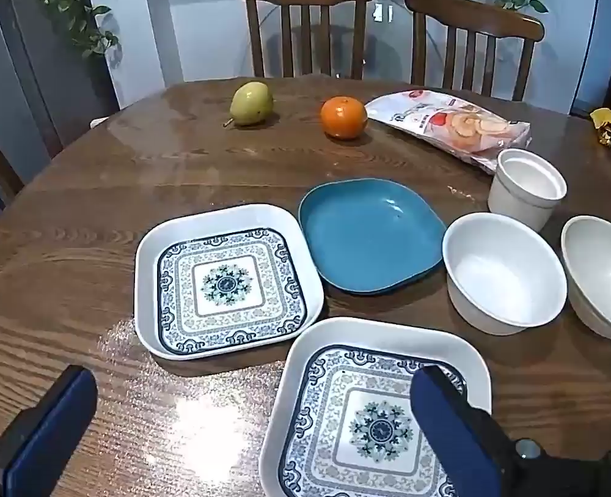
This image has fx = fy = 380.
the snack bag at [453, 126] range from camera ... 43 centimetres.
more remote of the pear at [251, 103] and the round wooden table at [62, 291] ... The pear.
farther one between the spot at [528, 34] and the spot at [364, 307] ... The spot at [528, 34].
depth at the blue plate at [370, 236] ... 35 centimetres.
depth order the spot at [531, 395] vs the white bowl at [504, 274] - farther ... The white bowl at [504, 274].
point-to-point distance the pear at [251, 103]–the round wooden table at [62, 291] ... 33 centimetres.
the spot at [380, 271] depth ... 32 centimetres.
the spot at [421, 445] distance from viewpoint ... 22 centimetres.
